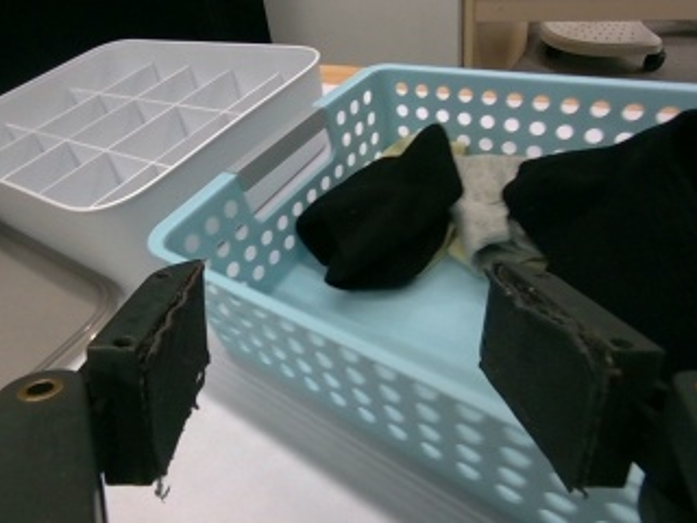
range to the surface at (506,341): 3.6 in
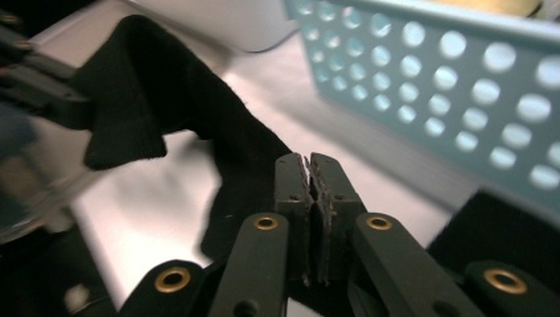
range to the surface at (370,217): 2.8 in
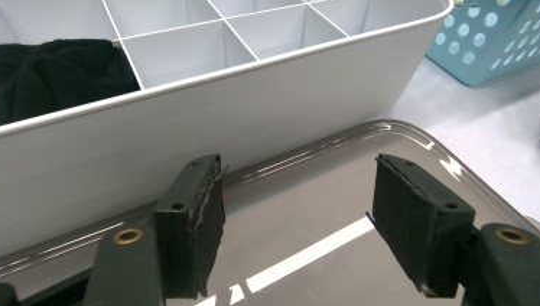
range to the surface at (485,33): 9.1 in
